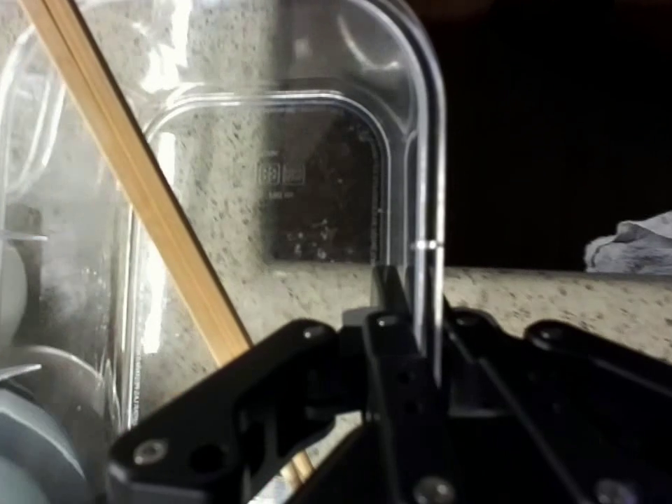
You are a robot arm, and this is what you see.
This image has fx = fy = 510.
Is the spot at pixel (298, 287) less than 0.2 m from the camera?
Nope.
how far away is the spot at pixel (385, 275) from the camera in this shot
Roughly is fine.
About 0.16 m.
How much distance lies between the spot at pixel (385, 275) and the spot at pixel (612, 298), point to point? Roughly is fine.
About 0.18 m.
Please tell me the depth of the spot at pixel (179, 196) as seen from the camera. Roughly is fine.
About 0.35 m.
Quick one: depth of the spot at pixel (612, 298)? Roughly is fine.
About 0.28 m.
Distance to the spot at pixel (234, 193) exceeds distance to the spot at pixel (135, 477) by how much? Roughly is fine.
About 0.26 m.
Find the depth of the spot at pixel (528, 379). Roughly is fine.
About 0.10 m.
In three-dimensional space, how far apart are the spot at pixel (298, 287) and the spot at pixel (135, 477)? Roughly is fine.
About 0.24 m.
